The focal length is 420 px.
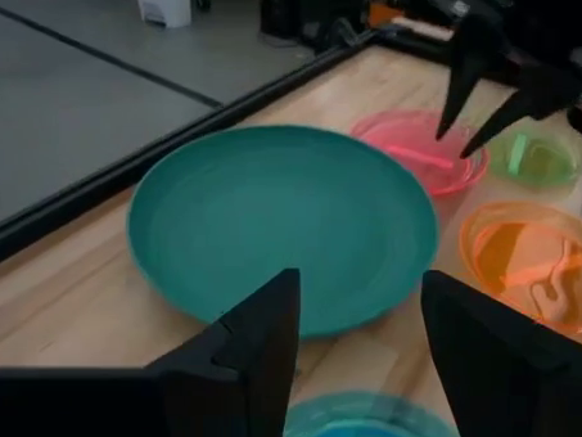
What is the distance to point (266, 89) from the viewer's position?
552 mm

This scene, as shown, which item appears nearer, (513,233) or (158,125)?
(513,233)

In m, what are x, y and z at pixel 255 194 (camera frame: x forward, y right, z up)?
(0.404, -0.033, 0.023)

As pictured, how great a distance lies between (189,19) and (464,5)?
11.352 ft

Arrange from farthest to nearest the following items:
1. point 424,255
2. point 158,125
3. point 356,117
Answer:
1. point 158,125
2. point 356,117
3. point 424,255

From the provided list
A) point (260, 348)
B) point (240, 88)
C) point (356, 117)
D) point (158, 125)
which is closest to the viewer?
point (260, 348)

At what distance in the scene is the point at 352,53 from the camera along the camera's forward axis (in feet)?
2.24

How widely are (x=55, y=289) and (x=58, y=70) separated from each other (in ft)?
8.80

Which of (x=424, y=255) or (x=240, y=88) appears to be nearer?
(x=424, y=255)

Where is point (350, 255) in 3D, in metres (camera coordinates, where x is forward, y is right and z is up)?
(0.354, 0.051, -0.031)

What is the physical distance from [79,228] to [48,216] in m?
0.02

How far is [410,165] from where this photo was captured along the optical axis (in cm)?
46.2

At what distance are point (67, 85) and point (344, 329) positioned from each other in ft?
8.58

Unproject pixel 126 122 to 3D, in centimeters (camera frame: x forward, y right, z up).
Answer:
(216.8, -81.8, 48.1)

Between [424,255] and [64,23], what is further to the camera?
[64,23]

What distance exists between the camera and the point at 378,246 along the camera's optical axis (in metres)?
0.36

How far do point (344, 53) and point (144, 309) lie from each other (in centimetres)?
52.4

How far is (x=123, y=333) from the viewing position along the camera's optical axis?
300 mm

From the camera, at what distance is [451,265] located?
0.35 m

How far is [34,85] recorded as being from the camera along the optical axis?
2394 millimetres

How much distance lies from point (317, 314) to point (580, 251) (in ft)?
0.88

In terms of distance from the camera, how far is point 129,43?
2.90 metres

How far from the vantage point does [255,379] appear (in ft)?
0.21
